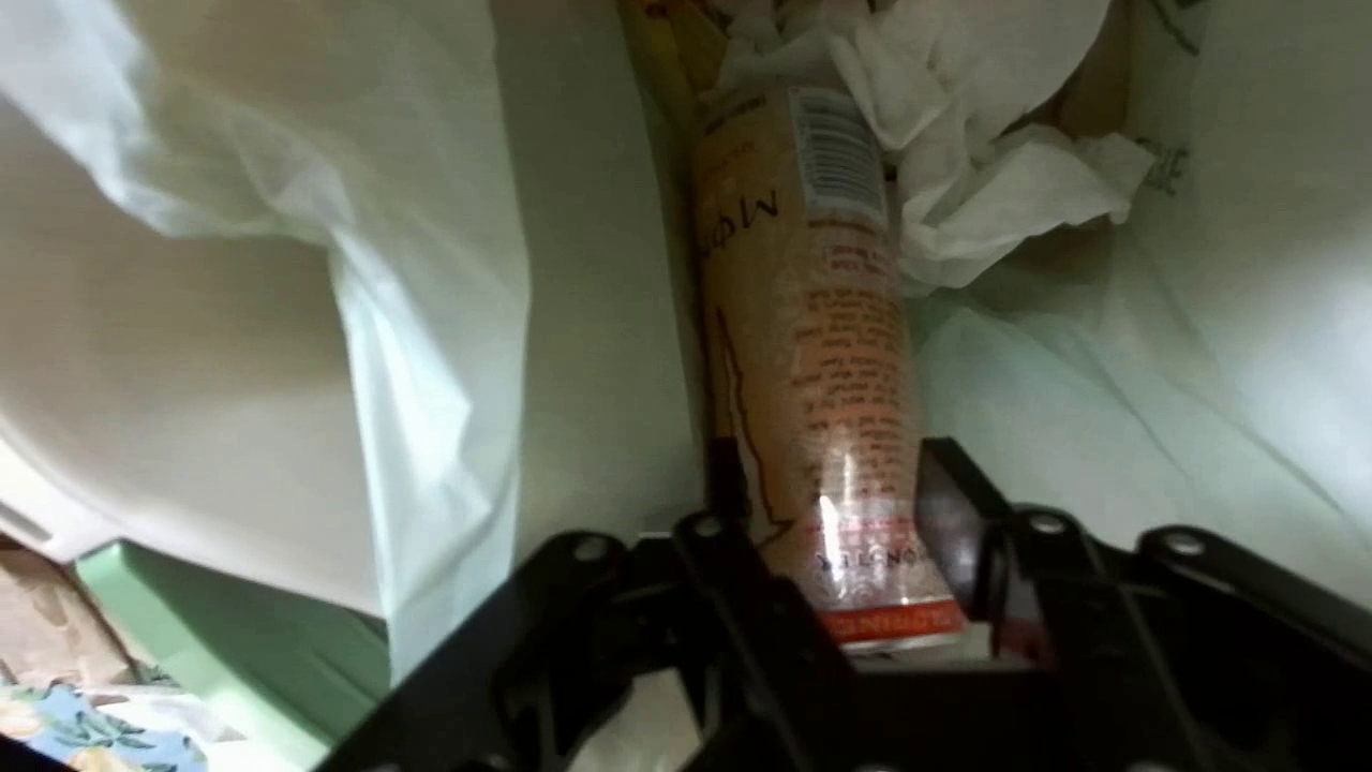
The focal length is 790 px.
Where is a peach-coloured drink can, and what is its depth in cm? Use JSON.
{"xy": [815, 354], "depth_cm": 15.0}
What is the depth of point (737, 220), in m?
0.165
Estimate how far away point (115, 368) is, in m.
0.093
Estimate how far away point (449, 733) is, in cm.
8.4
